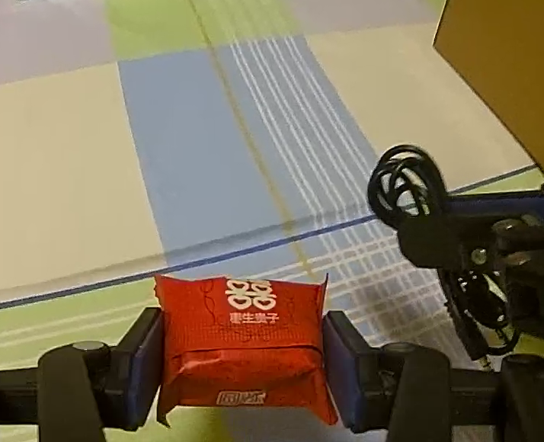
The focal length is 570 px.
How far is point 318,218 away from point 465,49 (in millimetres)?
202

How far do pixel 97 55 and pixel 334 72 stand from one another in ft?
0.575

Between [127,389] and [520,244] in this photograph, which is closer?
[127,389]

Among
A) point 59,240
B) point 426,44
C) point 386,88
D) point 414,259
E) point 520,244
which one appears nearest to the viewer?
point 520,244

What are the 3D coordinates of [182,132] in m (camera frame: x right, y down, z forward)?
(-0.056, -0.056, 0.353)

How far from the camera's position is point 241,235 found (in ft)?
1.020

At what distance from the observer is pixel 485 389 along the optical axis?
9.7 cm

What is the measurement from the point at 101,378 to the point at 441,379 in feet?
0.210

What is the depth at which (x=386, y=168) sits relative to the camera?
8.11 inches

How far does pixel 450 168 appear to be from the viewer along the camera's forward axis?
14.36 inches

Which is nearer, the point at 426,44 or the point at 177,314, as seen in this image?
the point at 177,314

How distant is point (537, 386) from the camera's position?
85 millimetres

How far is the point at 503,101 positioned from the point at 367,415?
0.349m

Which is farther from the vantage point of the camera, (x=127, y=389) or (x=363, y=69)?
(x=363, y=69)

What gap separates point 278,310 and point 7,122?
26.9 centimetres

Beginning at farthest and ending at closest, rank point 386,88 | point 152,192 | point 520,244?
1. point 386,88
2. point 152,192
3. point 520,244

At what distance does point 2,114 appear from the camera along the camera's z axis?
1.120 ft

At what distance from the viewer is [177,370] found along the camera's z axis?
13.8cm

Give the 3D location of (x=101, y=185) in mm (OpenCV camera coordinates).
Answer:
(-98, -20, 318)

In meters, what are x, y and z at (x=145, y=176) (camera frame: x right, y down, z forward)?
(-0.074, -0.026, 0.326)

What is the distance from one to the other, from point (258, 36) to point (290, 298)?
0.318 m

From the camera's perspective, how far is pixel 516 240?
0.146 m

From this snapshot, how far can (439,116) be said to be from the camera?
396mm
